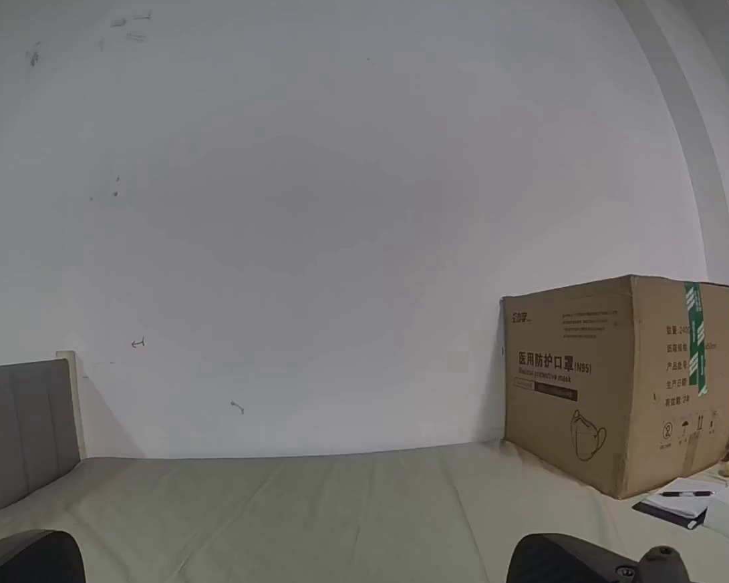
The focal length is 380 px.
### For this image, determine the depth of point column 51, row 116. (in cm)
111.4 centimeters

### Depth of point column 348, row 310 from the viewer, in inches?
47.5 inches

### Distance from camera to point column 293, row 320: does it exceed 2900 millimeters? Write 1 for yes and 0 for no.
0

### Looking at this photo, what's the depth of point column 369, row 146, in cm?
128.8 centimeters

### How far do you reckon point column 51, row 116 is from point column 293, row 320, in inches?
53.3 inches

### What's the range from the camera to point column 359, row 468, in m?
0.974 meters

